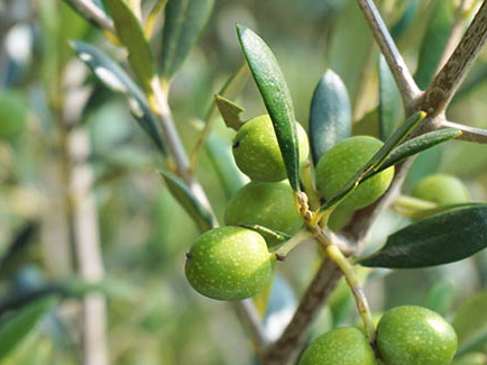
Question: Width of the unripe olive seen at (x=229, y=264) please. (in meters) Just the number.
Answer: 0.018

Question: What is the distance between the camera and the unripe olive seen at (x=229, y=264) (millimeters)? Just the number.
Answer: 233

